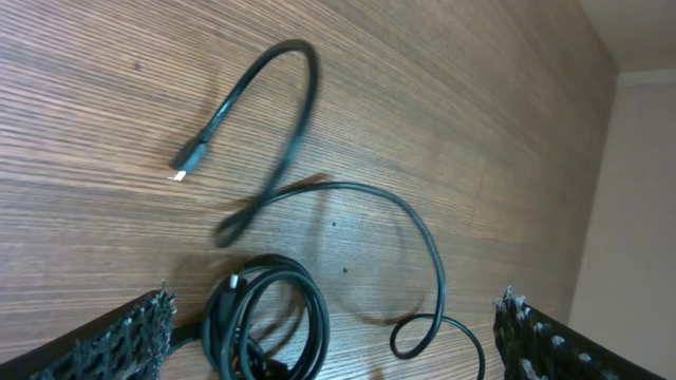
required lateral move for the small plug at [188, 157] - Left.
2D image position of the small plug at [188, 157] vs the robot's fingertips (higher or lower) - Higher.
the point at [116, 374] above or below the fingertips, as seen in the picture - Below.
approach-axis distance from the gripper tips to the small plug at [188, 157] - 4.6 inches.
